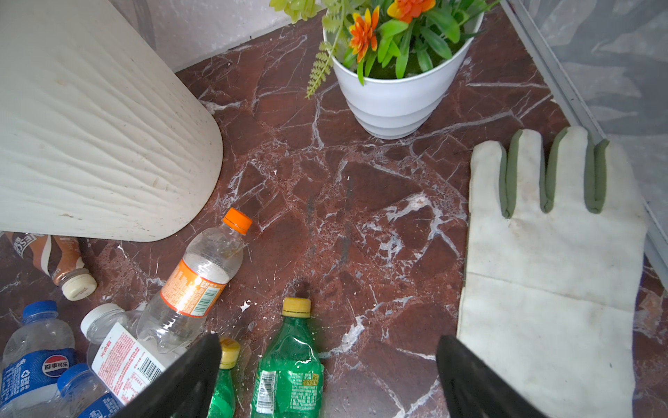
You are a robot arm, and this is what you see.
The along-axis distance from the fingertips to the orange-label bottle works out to 12.5 centimeters.
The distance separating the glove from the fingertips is 25.6 centimeters.
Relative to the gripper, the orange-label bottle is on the left.
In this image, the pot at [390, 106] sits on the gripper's right.
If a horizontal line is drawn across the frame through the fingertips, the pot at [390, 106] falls above it.
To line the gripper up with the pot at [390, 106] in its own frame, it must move 7.0 centimeters up.
